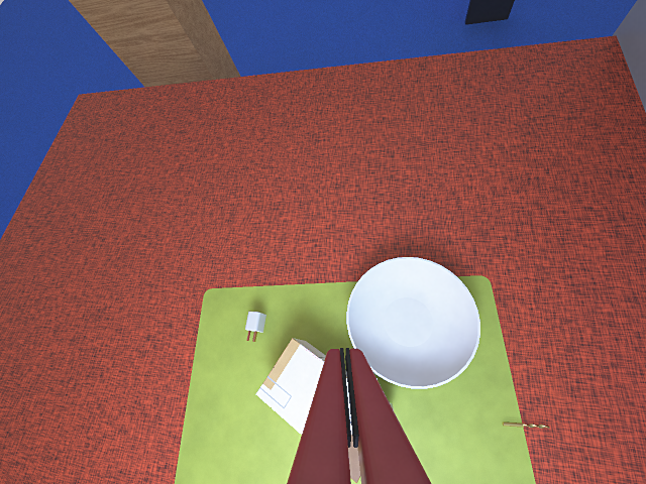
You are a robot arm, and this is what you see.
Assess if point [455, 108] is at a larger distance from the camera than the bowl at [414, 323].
yes
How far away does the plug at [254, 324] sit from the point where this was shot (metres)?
0.491 m
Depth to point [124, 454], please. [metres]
0.488 m
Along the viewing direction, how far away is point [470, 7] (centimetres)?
174.7 cm
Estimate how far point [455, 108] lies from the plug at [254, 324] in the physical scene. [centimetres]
59.9 cm
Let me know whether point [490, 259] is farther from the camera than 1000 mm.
no
